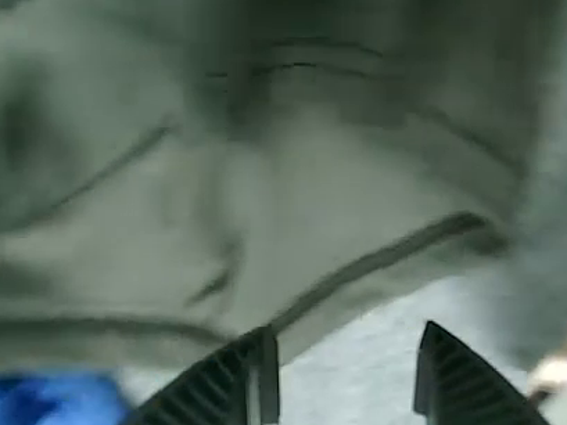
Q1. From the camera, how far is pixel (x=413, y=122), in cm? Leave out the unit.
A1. 19

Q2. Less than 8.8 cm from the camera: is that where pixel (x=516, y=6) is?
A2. No.

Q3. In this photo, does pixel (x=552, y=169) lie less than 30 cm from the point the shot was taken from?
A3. Yes.

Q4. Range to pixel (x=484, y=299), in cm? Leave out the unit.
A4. 20

